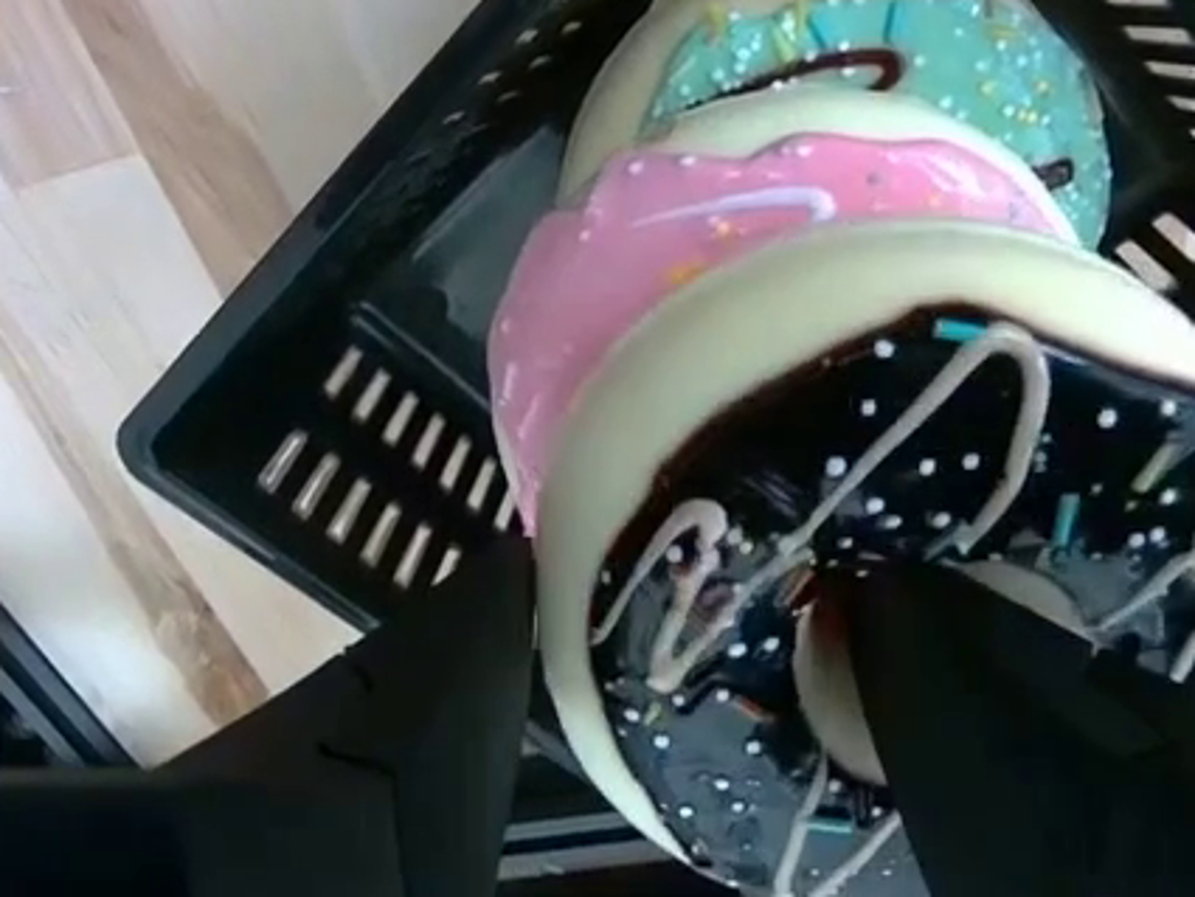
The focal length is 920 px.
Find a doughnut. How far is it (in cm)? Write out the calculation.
Position in the image: (856, 9)
Edges: (618, 50), (1099, 99)
Size in pixels = √((1099 − 618)² + (99 − 50)²) = 483 px
True size ≈ 5.7 cm
Distance from the camera = focal length × true size ÷ size in pixels = 920 × 5.7 ÷ 483 = 10.9 cm
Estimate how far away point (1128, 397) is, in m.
0.08
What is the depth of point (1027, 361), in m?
0.08
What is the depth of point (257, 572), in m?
0.22
